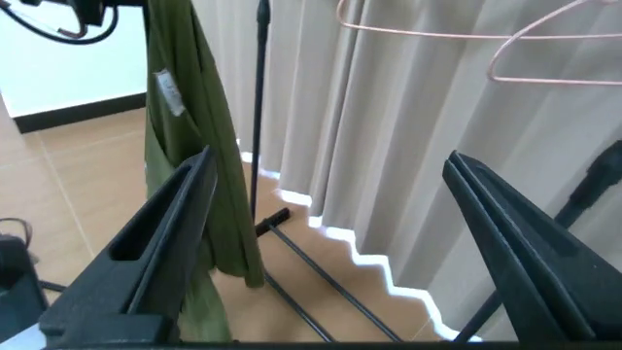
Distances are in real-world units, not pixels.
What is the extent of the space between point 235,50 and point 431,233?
927 millimetres

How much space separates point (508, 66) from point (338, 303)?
0.787 metres

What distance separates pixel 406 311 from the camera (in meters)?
1.003

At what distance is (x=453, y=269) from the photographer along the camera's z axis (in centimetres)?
97.6

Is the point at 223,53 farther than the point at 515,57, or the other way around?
the point at 223,53

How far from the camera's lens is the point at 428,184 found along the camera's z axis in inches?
35.52

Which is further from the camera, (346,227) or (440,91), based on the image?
(346,227)

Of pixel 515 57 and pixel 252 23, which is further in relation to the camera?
pixel 252 23

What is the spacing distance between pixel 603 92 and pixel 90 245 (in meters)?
1.438

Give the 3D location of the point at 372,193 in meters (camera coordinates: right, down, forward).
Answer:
(0.195, 0.053, 1.029)

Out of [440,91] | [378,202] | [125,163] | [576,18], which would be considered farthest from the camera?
[125,163]

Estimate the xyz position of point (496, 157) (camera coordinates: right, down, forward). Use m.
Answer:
(0.422, -0.045, 0.731)

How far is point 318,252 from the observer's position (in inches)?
45.09

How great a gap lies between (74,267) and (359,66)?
1087 millimetres

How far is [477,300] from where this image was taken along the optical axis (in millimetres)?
955

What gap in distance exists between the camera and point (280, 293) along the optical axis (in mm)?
1011

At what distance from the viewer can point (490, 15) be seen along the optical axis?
62.6cm

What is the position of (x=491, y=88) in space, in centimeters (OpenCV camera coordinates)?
(38.6, -19.1, 68.5)

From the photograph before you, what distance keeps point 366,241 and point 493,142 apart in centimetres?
54.8

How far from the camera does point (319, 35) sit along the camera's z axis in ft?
2.895

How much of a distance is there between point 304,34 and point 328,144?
35.4cm

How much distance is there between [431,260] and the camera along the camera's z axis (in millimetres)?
1009

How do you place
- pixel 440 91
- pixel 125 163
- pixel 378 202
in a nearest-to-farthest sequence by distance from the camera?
pixel 440 91
pixel 378 202
pixel 125 163
